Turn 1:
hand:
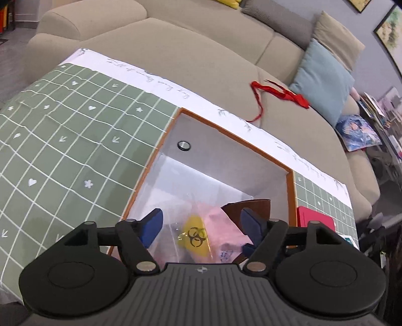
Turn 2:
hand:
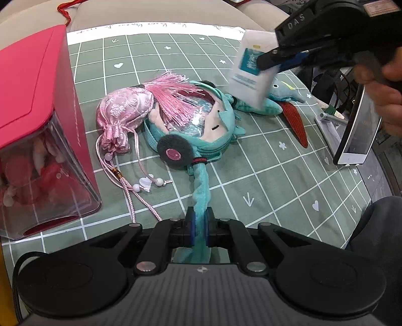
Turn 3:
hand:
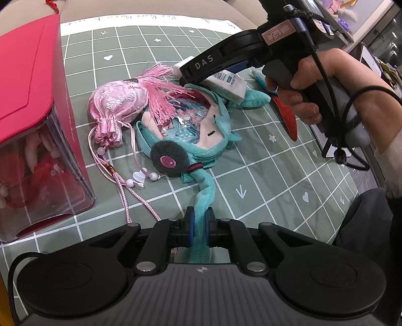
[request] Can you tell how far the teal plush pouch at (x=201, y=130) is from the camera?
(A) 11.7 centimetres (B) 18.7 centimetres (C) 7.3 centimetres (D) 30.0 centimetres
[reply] B
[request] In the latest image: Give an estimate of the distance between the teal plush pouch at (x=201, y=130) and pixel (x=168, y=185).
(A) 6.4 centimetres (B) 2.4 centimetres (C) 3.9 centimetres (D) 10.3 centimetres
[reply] A
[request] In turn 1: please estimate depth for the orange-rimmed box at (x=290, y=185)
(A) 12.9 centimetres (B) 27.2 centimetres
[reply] B
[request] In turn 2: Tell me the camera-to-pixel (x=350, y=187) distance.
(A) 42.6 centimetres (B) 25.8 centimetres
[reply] B
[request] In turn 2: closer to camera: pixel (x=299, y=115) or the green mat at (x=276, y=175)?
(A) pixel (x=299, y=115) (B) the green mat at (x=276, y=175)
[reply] B
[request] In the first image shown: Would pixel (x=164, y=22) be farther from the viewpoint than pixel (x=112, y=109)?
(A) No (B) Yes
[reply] B
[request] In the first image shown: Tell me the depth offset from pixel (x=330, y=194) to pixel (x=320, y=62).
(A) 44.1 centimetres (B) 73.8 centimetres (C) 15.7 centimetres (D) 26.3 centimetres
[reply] D
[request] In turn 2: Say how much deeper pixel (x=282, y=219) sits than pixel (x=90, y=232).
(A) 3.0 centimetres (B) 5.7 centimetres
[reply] B
